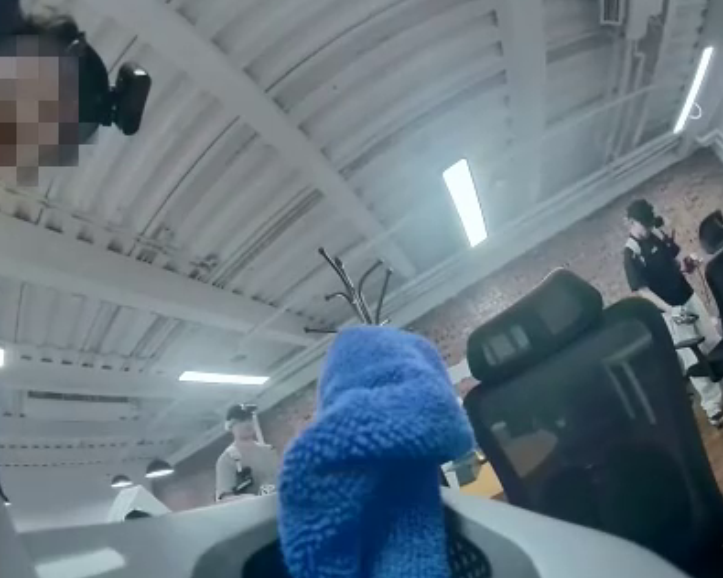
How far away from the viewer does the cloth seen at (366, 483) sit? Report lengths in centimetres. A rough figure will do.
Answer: 6
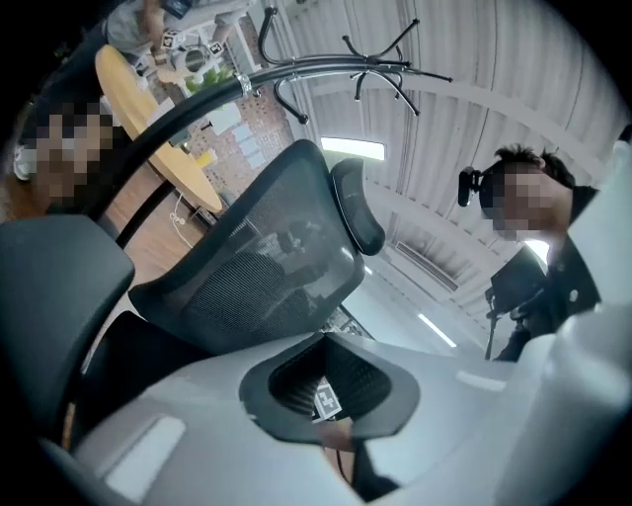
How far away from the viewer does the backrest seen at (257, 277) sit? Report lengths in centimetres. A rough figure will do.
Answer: 30
